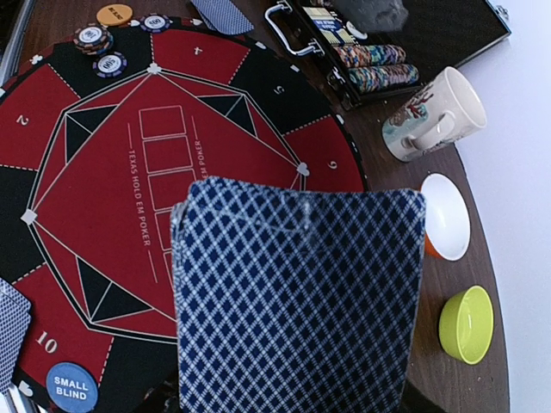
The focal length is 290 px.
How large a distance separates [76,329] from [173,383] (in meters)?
0.198

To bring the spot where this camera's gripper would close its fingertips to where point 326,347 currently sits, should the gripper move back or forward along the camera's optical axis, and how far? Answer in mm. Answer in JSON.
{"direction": "back", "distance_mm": 27}

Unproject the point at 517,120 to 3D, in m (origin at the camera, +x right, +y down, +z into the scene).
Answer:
(0.430, -0.150, 0.390)

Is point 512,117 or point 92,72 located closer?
point 92,72

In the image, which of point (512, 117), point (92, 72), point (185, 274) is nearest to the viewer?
point (185, 274)

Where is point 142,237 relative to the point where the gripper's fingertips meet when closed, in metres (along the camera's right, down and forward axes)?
(-0.122, -0.026, 0.146)

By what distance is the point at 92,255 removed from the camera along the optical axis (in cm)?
21.4

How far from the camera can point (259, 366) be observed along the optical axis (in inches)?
2.45

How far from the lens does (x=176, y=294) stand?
0.065m

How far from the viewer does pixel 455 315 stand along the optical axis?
31.7 cm

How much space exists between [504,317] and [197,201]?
2.134 feet

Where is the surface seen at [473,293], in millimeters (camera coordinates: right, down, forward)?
(288, 132, 352)

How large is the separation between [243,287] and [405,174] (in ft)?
1.316

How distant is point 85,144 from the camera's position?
235 mm

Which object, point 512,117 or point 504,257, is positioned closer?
point 512,117

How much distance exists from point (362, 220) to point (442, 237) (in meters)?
0.371

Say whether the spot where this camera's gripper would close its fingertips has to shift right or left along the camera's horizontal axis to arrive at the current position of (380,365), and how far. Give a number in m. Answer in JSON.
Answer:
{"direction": "right", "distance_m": 0.023}

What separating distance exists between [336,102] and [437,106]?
14.2 centimetres

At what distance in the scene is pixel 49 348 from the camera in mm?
173

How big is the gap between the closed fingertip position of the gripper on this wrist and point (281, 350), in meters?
0.034

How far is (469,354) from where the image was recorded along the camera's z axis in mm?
325

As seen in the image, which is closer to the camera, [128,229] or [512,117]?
[128,229]

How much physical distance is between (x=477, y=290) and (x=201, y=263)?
1.417 ft

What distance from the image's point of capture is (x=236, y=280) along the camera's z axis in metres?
0.067

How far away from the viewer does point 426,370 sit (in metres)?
0.328

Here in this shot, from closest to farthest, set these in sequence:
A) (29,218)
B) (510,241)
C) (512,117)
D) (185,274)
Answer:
(185,274) → (29,218) → (512,117) → (510,241)

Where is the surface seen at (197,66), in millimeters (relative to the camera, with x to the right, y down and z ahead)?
(-97, -163, 311)
